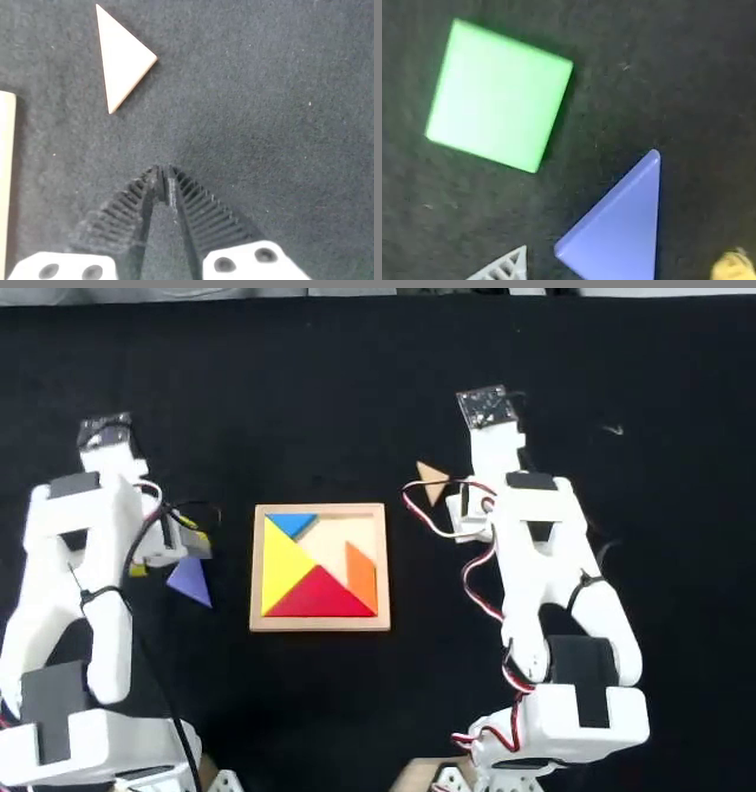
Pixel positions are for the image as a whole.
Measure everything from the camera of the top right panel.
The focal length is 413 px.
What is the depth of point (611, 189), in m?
0.136
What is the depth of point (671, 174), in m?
0.134
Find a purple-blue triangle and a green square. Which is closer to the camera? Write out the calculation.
Purple-blue triangle: pixel (618, 241), depth ~ 13.7 cm
Green square: pixel (499, 95), depth ~ 11.6 cm
Depths: 11.6 < 13.7
Closer to the camera: green square
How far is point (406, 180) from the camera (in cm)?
13.5
